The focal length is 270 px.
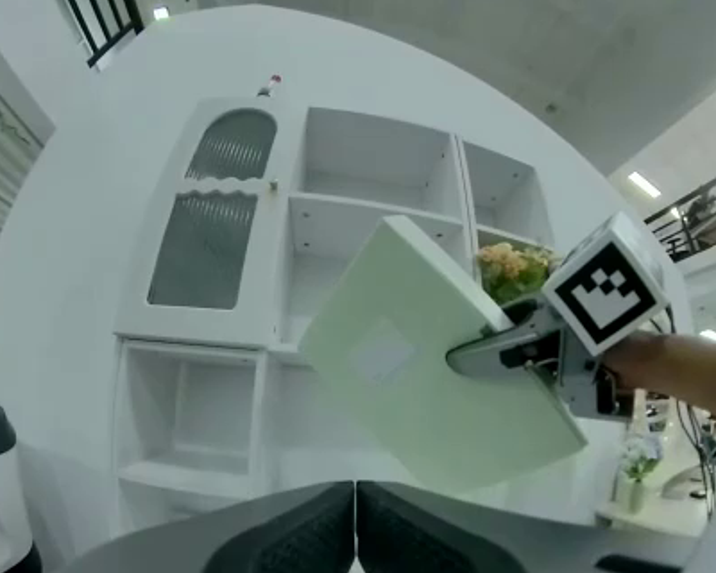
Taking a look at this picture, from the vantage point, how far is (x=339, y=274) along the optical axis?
2.515 ft

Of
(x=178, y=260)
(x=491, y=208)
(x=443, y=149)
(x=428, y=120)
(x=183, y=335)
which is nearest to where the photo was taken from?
(x=183, y=335)

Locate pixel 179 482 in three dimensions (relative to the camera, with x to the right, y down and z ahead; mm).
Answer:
(-316, 328, 335)

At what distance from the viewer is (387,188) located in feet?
2.960

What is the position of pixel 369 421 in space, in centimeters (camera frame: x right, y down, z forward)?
(1.6, 17.4, 31.9)

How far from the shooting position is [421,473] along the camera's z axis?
0.297 meters

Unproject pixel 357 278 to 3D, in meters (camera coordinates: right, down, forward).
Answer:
(-0.001, -0.009, 0.297)

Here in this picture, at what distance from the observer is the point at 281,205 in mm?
531

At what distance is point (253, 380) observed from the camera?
0.622m

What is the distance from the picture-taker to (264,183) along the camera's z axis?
0.543 metres

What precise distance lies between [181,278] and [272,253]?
179 mm

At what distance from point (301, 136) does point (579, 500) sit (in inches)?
56.34

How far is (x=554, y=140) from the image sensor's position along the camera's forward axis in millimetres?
1319

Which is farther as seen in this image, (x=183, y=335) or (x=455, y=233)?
(x=455, y=233)

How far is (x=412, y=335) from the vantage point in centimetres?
27.7

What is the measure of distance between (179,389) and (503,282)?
827 millimetres

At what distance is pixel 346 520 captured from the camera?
0.080 m

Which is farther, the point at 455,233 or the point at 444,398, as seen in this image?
the point at 455,233

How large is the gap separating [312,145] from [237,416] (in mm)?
786

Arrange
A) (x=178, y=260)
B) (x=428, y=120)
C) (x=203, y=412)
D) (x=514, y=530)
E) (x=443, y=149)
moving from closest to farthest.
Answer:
(x=514, y=530), (x=178, y=260), (x=203, y=412), (x=443, y=149), (x=428, y=120)

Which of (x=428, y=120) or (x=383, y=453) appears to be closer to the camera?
(x=383, y=453)

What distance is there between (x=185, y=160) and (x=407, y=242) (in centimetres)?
58.0

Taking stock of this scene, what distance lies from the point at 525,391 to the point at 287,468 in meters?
0.603
